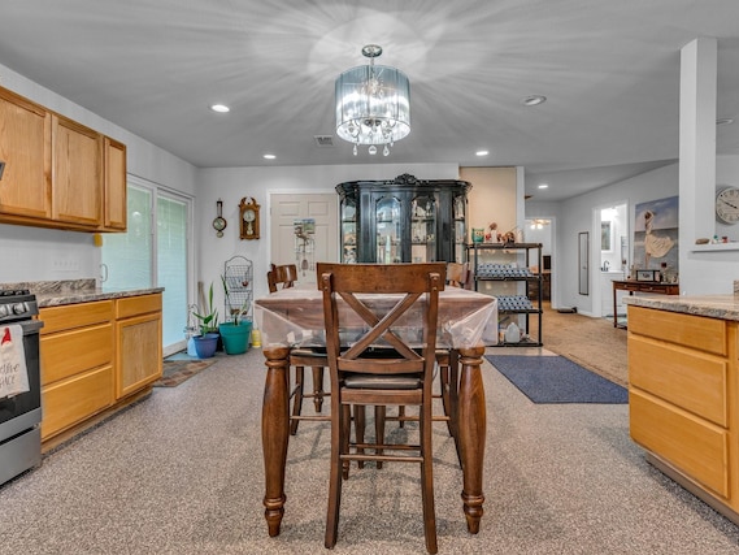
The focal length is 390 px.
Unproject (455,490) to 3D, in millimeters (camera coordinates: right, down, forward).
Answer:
(397, 984, 1800)

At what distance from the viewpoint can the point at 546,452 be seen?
215 centimetres

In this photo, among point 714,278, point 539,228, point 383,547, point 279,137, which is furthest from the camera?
point 539,228

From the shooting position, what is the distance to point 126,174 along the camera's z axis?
3656 millimetres

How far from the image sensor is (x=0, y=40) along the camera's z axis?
2347mm

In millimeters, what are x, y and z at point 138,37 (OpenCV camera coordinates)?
(-1358, -1413, 2307)

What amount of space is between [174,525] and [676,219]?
650 cm

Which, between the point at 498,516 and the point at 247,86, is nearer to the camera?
the point at 498,516

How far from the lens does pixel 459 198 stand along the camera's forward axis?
480cm

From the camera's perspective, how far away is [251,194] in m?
5.31

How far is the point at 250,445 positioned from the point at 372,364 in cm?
128

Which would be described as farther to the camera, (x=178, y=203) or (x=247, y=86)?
(x=178, y=203)

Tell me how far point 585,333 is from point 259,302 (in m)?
5.52

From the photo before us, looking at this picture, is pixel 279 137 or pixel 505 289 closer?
pixel 279 137

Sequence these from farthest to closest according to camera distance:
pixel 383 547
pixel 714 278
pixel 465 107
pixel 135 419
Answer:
pixel 465 107 > pixel 135 419 > pixel 714 278 > pixel 383 547

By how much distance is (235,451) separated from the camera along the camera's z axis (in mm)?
2204

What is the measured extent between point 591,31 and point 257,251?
4.26 metres

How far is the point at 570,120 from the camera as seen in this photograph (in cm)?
366

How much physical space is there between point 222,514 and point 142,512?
0.35 m

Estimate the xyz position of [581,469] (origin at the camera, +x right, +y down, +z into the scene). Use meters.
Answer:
(1.08, 0.98, 1.97)

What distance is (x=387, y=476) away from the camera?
1938 millimetres

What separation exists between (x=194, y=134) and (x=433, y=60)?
2.63 m

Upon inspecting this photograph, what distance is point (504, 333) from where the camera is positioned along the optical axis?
16.3 feet
